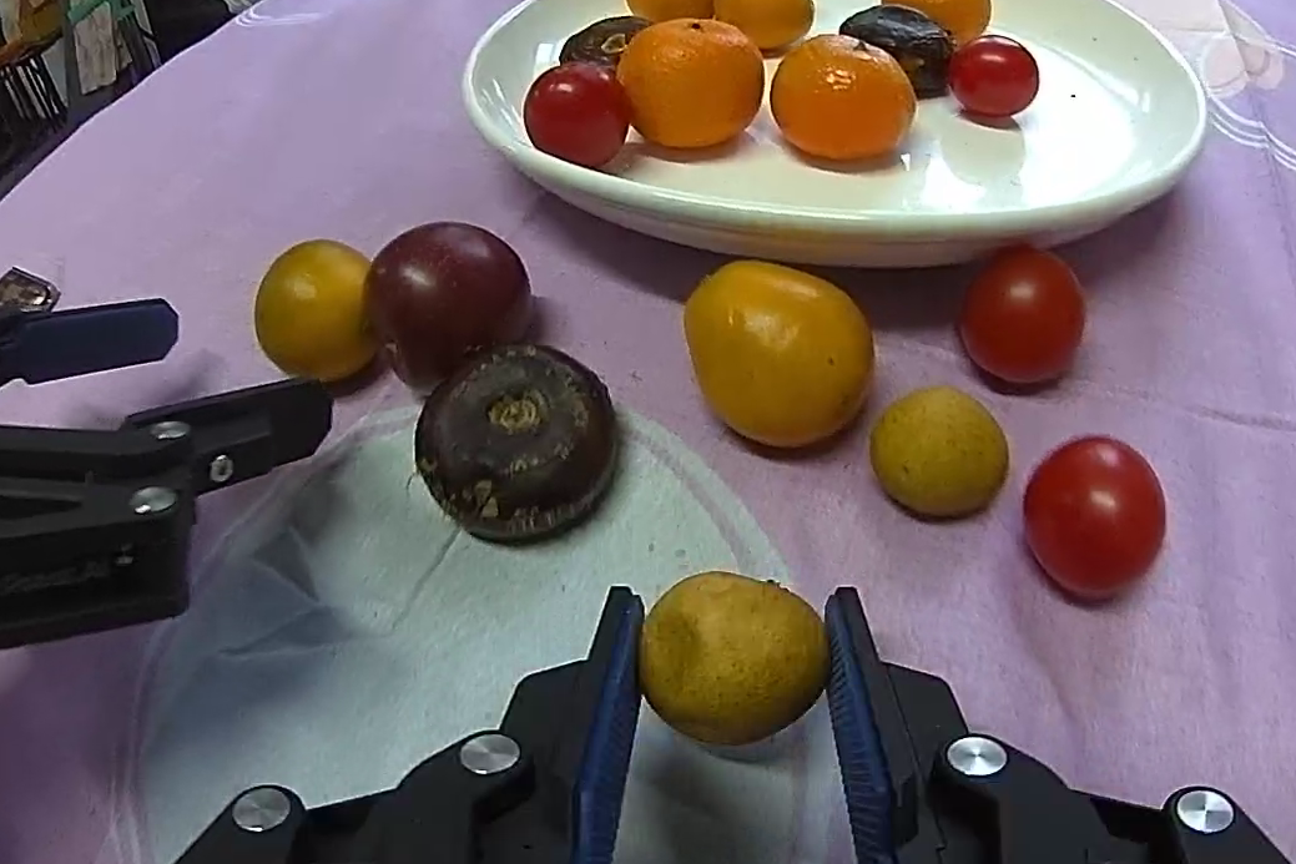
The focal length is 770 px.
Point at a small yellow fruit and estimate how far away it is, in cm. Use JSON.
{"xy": [934, 441], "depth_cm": 14.4}
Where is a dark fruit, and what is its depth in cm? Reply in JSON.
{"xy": [519, 436], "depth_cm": 15.1}
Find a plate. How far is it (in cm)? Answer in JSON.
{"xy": [1115, 121], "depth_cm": 23.8}
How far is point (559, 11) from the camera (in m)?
0.283
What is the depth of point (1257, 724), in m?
0.117
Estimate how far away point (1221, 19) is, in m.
0.299
